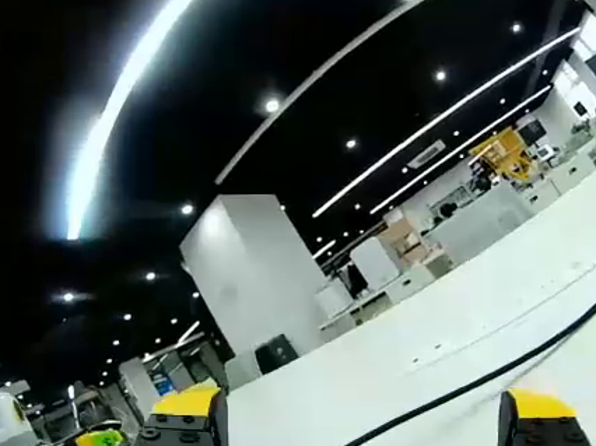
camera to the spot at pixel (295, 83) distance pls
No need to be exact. 2.8m.
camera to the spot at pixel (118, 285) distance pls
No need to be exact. 3.7m.
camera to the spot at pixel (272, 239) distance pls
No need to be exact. 3.4m.
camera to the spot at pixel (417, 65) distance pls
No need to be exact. 3.3m.
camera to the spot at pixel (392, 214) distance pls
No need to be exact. 5.1m.
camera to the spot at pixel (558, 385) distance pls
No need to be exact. 0.1m.
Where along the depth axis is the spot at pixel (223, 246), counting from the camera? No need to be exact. 3.2m.
